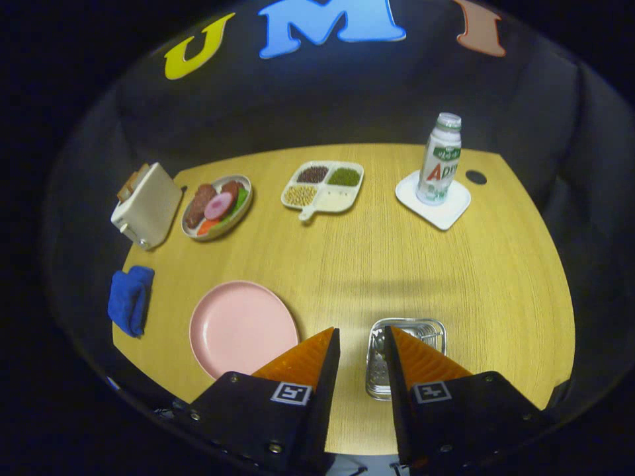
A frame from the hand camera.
[request] How far is it from the white coaster at x=442, y=213 over to the point at x=489, y=328 (cm)? Return JSON.
[reply] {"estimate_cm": 24.4}
[request] Point to the wooden table, then give the depth in cm. Return JSON.
[reply] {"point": [359, 264], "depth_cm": 32.8}
[request] Do you see a bottle anywhere? Return JSON.
[reply] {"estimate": true}
[request] Does the photo show a pink plate? Return JSON.
[reply] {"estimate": true}
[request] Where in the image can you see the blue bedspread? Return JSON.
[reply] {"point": null}
